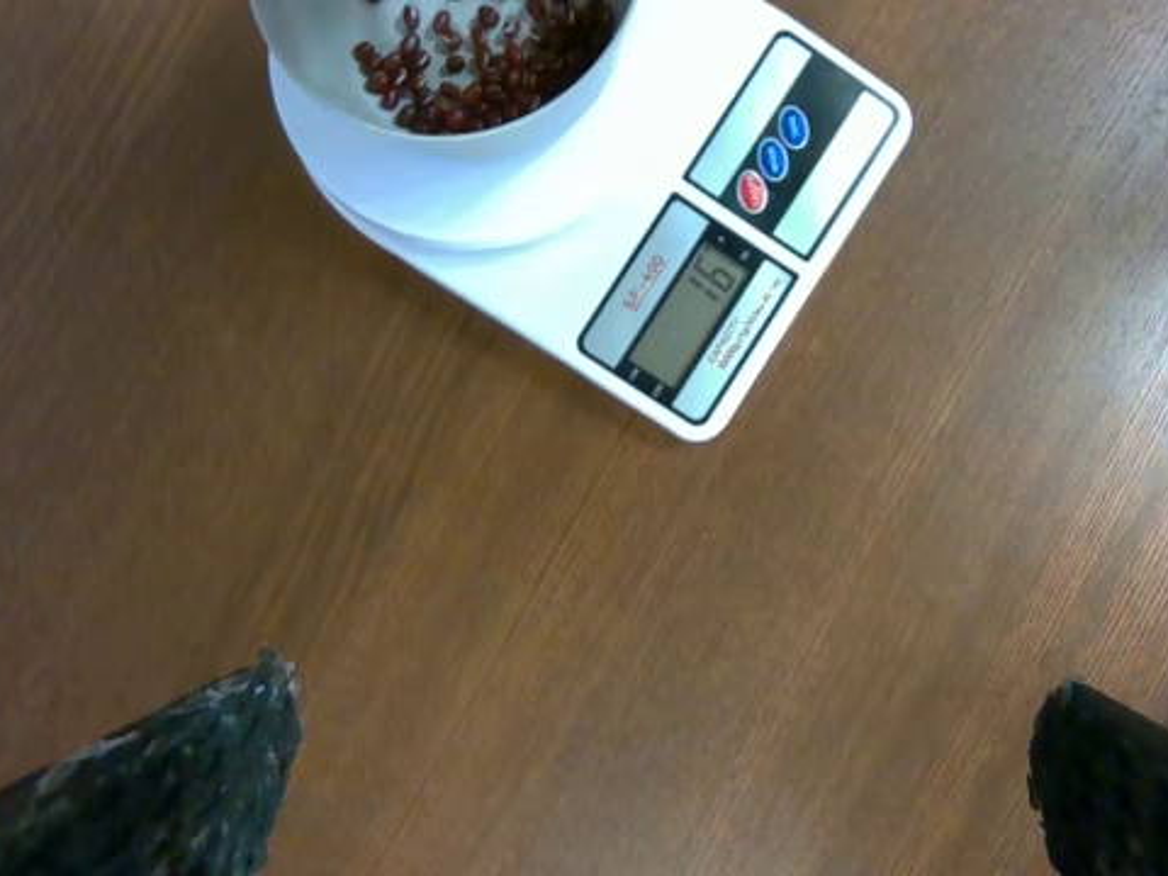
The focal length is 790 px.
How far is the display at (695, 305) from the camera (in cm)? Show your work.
Physical size ≈ 5.2 cm
Opposite edges: (649, 374), (728, 257)
Size in pixels = √((728 - 649)² + (374 - 257)²) = 141 px
Depth = focal length × physical size / size in pixels = 790 × 5.2 / 141 = 29.1 cm
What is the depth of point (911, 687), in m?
0.300
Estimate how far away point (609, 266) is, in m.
0.288
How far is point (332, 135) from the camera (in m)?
0.269
